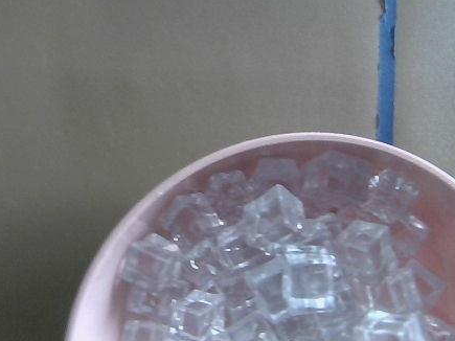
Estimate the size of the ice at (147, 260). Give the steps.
Actual size ≈ 2.8 cm
Opposite edges: (127, 254), (179, 270)
Apparent size = sqrt((179 - 127)^2 + (270 - 254)^2) = 54 px
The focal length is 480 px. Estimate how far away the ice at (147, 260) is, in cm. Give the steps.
Distance = focal length * actual size / apparent size = 480 * 2.8 / 54 = 24.9 cm
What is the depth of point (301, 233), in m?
0.233
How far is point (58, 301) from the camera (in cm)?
29.9
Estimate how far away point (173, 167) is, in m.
0.298
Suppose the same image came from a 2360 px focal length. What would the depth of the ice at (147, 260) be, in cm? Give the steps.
Distance = focal length * actual size / apparent size = 2360 * 2.8 / 54 = 122.4 cm
